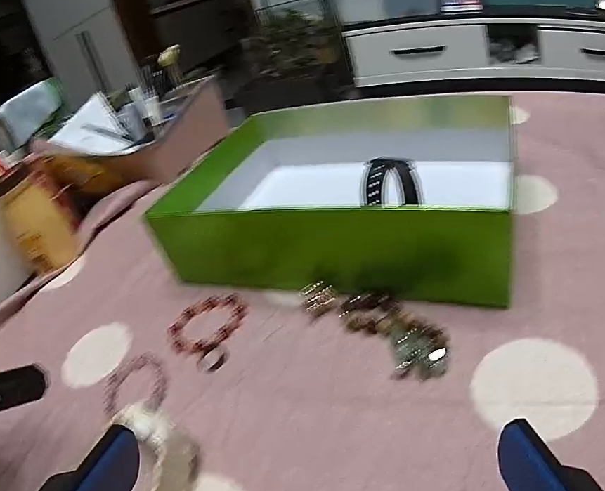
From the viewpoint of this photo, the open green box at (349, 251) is 276 mm away.
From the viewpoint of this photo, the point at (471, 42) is 1611 mm away.
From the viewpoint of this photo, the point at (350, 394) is 237 mm away.
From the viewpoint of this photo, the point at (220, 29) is 3568 mm away.
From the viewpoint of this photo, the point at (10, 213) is 438 mm away.
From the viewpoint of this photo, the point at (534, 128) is 451 mm away.
